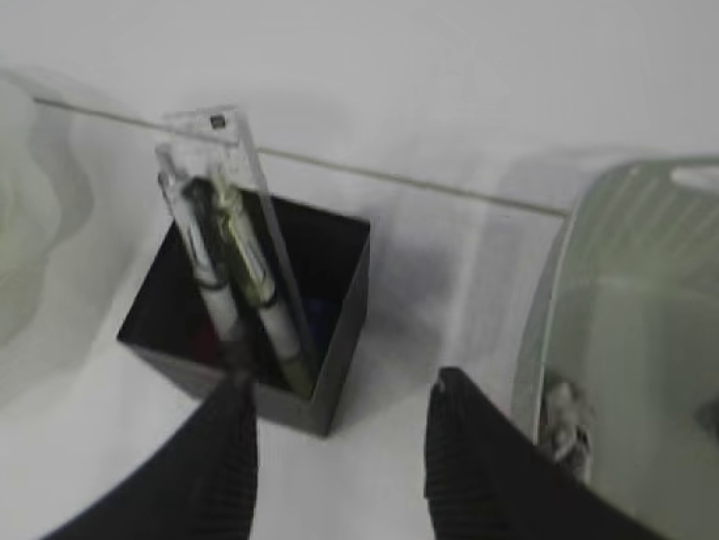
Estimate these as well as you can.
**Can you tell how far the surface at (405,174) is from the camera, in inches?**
It's roughly 14.5 inches from the lens.

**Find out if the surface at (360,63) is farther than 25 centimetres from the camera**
Yep

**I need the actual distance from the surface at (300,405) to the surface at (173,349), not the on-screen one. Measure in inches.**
roughly 2.5 inches

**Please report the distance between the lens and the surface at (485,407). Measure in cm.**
Depth: 10.2 centimetres.

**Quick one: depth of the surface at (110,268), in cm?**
34.5 centimetres, roughly.

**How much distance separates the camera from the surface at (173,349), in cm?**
Somewhere near 26.2 centimetres.

